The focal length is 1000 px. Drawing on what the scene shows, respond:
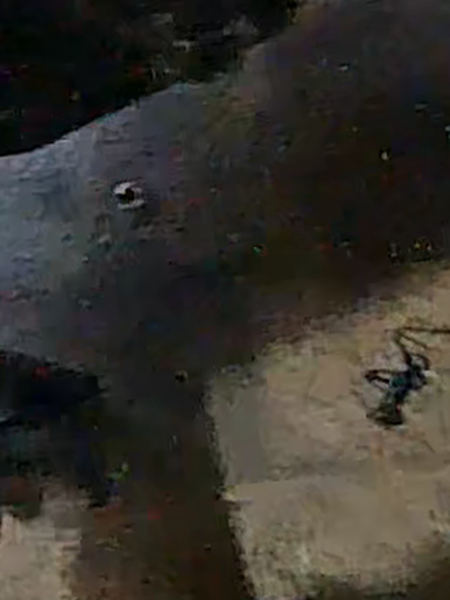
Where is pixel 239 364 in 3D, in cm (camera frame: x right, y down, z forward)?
(0.7, 3.2, 50.7)

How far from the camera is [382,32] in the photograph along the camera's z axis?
0.48 m

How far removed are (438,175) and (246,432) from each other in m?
0.16

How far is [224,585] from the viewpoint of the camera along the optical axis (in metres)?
0.50

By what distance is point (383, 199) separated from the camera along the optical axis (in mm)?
495

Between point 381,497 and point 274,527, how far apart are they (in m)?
0.05

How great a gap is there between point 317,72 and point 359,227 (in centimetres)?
7.8

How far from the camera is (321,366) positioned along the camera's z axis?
50.4 centimetres

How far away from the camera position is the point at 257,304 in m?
0.51

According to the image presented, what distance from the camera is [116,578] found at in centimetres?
50.5

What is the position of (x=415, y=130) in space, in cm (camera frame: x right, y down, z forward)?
(9.1, -8.2, 48.9)

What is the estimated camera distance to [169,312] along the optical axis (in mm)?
507

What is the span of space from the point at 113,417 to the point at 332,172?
16.3cm

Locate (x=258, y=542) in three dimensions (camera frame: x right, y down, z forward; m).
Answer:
(0.016, 0.118, 0.503)

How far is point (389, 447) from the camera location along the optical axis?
501 millimetres

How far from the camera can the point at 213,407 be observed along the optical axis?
1.666 feet

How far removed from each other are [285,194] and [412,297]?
8.0 cm
